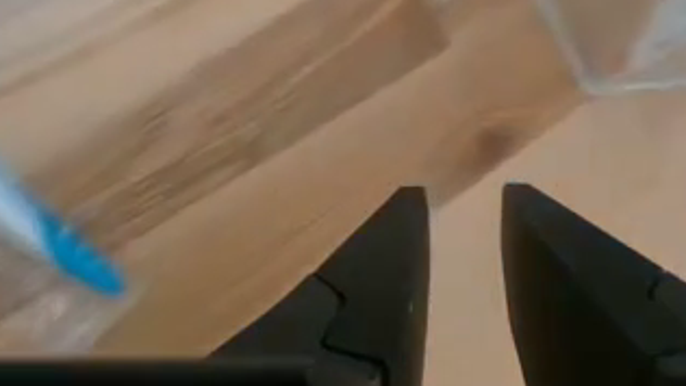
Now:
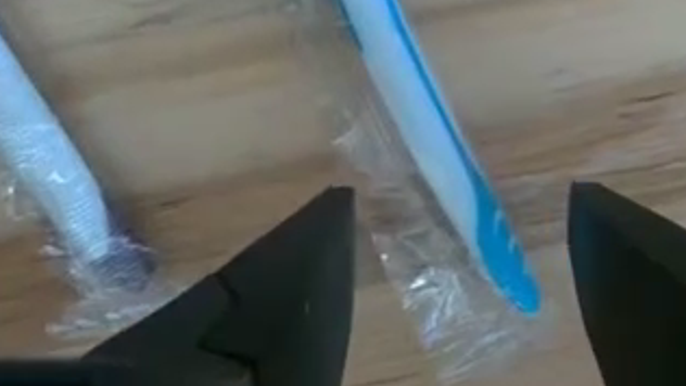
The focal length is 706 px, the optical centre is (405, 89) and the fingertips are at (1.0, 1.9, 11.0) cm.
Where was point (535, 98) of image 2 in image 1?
[73, 142]
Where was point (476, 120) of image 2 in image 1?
[34, 172]
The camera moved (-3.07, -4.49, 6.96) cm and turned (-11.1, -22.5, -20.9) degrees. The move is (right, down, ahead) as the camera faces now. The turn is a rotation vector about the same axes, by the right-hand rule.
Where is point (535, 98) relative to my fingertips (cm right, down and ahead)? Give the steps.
Same point in image 1: (73, 142)
Lens distortion: small
Without the rotation = (73, 142) rotated by (11.1, 22.5, 20.9) degrees = (391, -57)
Shift in y = -57 - 98 = -155 px
Pixels from centre = -57 - 89 = -146 px
Depth = (focal length * move down - pixels from centre * move ahead) / shift = (706 * (-4.49) - (-146) * 6.96) / (-155) = (-3169.94 - (-1016.16)) / (-155) = -2153.78 / (-155) = 13.9 cm
Right of the camera = (x - centre x) * depth / focal length = (535 - 405) * 13.9 / 706 = 2.6 cm
Down from the camera = (y - centre y) * depth / focal length = (98 - 89) * 13.9 / 706 = 0.2 cm
From the fingertips = (right, down, depth) - fingertips = (2.6, 0.2, 13.9) - (1.0, 1.9, 11.0) = (1.6, -1.7, 2.9) cm
Is that point where the fingertips would close? no
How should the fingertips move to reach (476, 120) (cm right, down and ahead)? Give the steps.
Same point in image 1: (34, 172)
Lens distortion: small
Without the rotation = (34, 172) rotated by (11.1, 22.5, 20.9) degrees = (353, -42)
Shift in y = -42 - 120 = -162 px
Pixels from centre = -42 - 89 = -131 px
Depth = (focal length * move down - pixels from centre * move ahead) / shift = (706 * (-4.49) - (-131) * 6.96) / (-162) = (-3169.94 - (-911.76)) / (-162) = -2258.18 / (-162) = 13.9 cm
Right of the camera = (x - centre x) * depth / focal length = (476 - 405) * 13.9 / 706 = 1.4 cm
Down from the camera = (y - centre y) * depth / focal length = (120 - 89) * 13.9 / 706 = 0.6 cm
From the fingertips = (right, down, depth) - fingertips = (1.4, 0.6, 13.9) - (1.0, 1.9, 11.0) = (0.4, -1.3, 2.9) cm
Is that point where the fingertips would close? no
